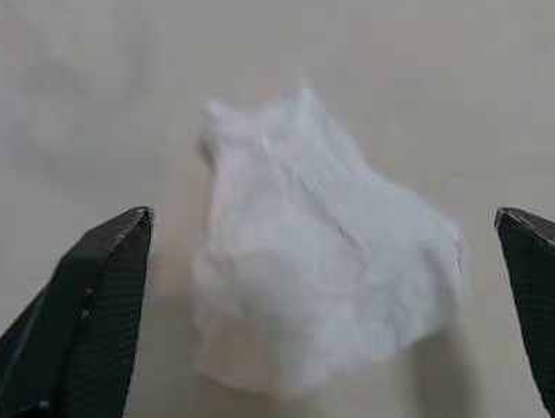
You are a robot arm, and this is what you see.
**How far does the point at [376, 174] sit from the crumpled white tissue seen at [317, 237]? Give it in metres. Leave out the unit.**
0.027

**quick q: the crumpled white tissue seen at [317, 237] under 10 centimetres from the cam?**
No

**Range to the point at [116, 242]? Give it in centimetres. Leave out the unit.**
8.9

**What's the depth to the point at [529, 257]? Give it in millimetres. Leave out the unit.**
98

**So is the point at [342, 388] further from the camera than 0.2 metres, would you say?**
No

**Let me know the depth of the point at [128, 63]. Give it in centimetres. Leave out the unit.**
18.5

